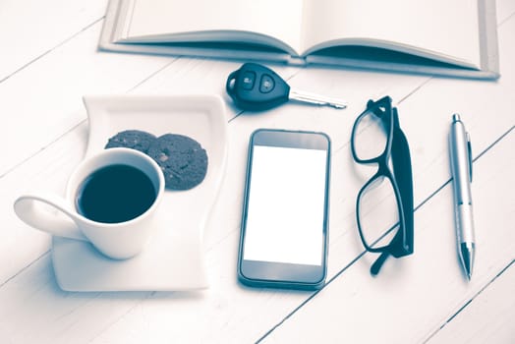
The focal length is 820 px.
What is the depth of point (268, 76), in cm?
70.9
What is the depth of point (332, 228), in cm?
66.9
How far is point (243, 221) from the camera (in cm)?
66.1
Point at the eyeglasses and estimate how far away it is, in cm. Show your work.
Location: (384, 183)
Opposite edges: (378, 100), (378, 271)
Span in the image = 271 - 100 = 171 px
Actual span ~ 14.2 cm
Distance from the camera = focal length * actual span / span in the image = 820 * 14.2 / 171 = 68.1 cm
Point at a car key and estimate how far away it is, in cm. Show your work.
Location: (267, 89)
Opposite edges: (227, 82), (346, 105)
Span in the image = sqrt((346 - 227)**2 + (105 - 82)**2) = 121 px
Actual span ~ 10.4 cm
Distance from the camera = focal length * actual span / span in the image = 820 * 10.4 / 121 = 70.5 cm
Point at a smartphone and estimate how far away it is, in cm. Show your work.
Location: (285, 209)
Opposite edges: (281, 286), (291, 131)
Span in the image = sqrt((291 - 281)**2 + (286 - 131)**2) = 155 px
Actual span ~ 12.6 cm
Distance from the camera = focal length * actual span / span in the image = 820 * 12.6 / 155 = 66.7 cm
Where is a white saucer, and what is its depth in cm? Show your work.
Location: (174, 210)
Opposite edges: (127, 289), (182, 96)
Span in the image = sqrt((182 - 127)**2 + (289 - 96)**2) = 201 px
Actual span ~ 15.9 cm
Distance from the camera = focal length * actual span / span in the image = 820 * 15.9 / 201 = 64.9 cm
